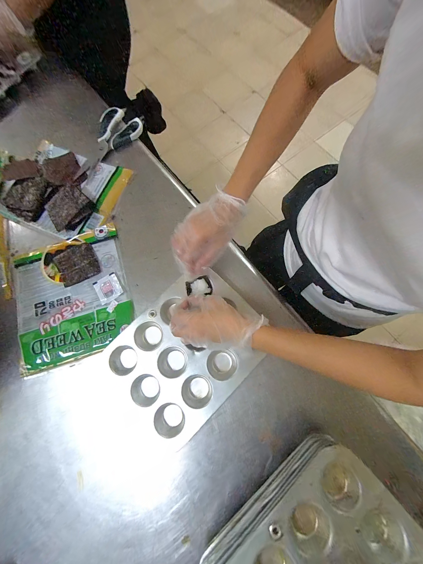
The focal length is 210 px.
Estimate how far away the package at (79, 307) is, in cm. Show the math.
Endpoints: (53, 245), (81, 359)
Physical size ~ 21.2 cm
Apparent size = sqrt((81 - 53)**2 + (359 - 245)**2) = 117 px
Depth = focal length * physical size / apparent size = 210 * 21.2 / 117 = 38.1 cm
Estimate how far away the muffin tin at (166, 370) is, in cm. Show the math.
Endpoints: (110, 430), (242, 298)
Physical size ~ 30.5 cm
Apparent size = sqrt((242 - 110)**2 + (430 - 298)**2) = 187 px
Depth = focal length * physical size / apparent size = 210 * 30.5 / 187 = 34.3 cm
